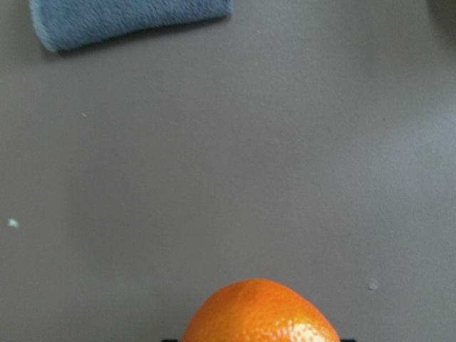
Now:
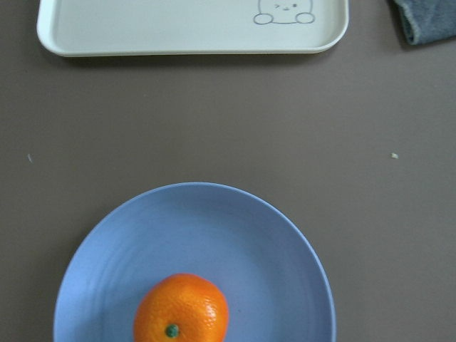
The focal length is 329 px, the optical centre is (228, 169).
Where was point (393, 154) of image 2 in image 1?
[11, 222]
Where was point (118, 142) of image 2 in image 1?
out of view
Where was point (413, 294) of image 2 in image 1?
out of view
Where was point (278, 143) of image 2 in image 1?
out of view
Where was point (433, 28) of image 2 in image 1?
[68, 25]
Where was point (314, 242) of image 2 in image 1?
out of view
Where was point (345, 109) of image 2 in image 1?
out of view
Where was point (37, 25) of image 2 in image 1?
out of view
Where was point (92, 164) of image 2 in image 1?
out of view
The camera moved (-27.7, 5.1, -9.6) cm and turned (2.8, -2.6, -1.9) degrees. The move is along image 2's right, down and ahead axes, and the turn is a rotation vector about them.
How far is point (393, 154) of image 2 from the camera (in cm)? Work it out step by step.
Match in image 1: (11, 222)
Lens distortion: small
Without the rotation = (11, 222) rotated by (-2.8, 2.6, 1.9) degrees = (28, 230)
Disparity in x = 28 - 393 = -365 px
Pixels from centre = 28 - 228 = -200 px
Depth = (focal length · move right - pixels from centre · move ahead) / disparity = (329 · (-27.7) - (-200) · (-9.6)) / (-365) = (-9113.3 - 1920) / (-365) = -11033.3 / (-365) = 30.2 cm
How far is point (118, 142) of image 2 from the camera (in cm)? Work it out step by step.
Match in image 1: out of view, so can't triangulate
Estimated depth ≈ 32.0 cm
